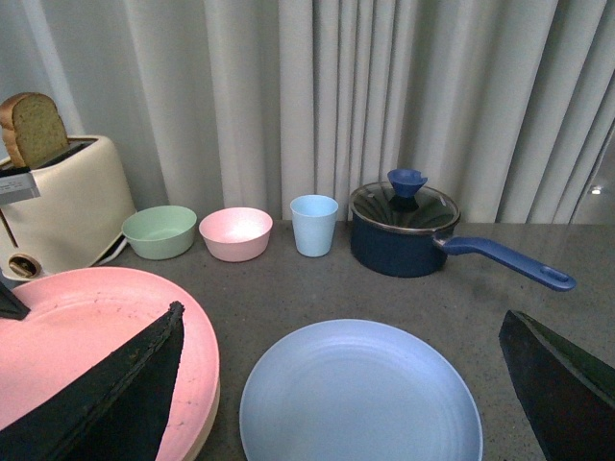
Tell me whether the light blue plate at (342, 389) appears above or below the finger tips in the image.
below
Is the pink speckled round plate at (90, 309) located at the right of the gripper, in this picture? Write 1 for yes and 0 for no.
0
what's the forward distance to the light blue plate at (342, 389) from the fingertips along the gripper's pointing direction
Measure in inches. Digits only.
7.3
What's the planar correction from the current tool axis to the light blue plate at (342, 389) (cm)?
right: 2.7 and down: 26.7
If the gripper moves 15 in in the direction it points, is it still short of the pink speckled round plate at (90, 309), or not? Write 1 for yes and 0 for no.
0
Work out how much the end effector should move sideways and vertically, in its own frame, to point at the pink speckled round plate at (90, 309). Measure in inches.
left: 9.2 and down: 7.6
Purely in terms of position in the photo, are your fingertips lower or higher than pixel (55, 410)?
higher
